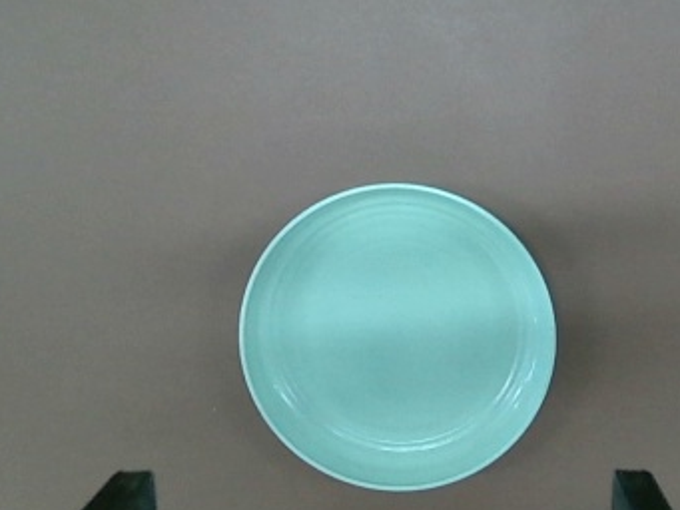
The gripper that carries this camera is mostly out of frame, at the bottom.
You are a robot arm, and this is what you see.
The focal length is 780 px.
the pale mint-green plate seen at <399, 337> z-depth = 0.501 meters
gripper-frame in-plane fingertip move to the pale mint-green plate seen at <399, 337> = left: 0.013 meters / down: 0.059 meters
